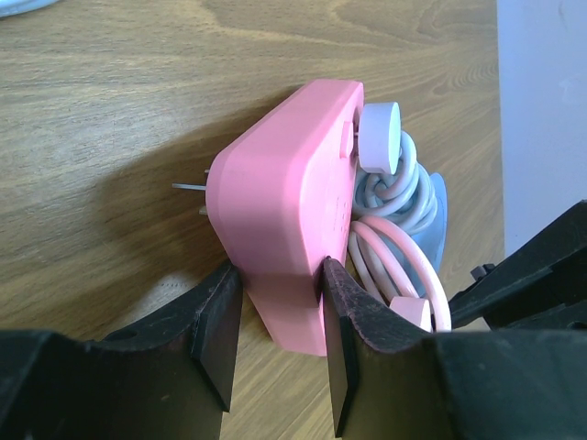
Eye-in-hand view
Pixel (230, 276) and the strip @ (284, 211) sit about 3.2 cm from each other.
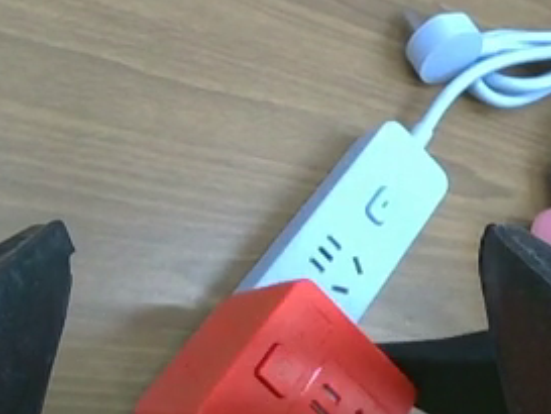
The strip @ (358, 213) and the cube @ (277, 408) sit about 11.8 cm from each other.
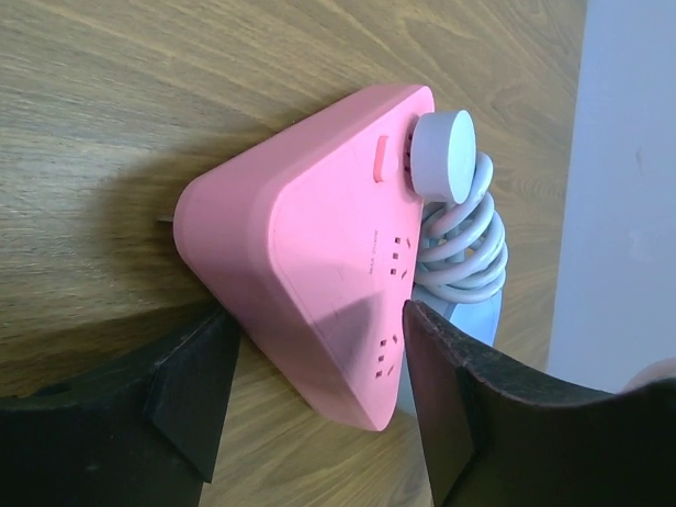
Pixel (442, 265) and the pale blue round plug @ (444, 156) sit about 6.0 cm from each other.
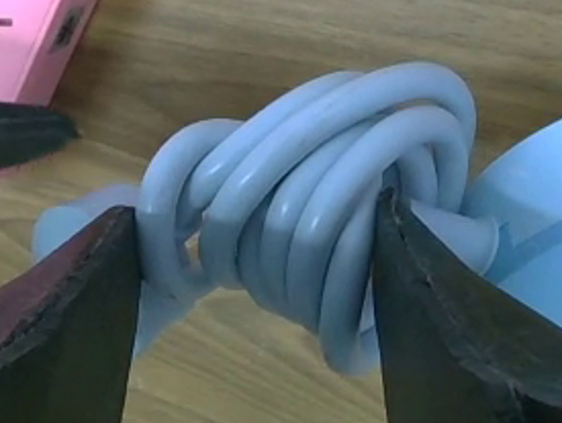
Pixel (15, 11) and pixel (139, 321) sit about 12.9 cm from each other.
